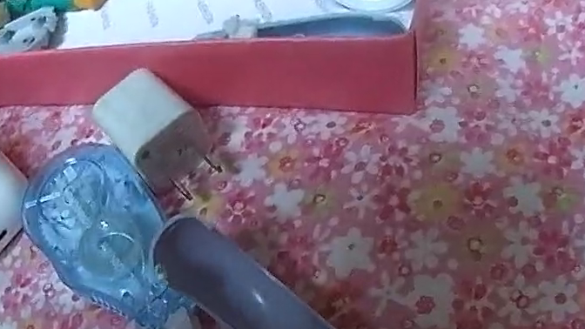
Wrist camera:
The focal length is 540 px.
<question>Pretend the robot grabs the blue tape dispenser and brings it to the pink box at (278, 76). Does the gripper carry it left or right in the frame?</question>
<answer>right</answer>
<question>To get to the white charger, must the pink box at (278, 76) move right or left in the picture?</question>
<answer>left</answer>
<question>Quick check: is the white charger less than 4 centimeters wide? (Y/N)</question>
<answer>Y</answer>
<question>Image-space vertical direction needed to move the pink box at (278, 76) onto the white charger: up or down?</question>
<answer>down</answer>
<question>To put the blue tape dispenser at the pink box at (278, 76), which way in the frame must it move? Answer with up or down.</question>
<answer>up</answer>
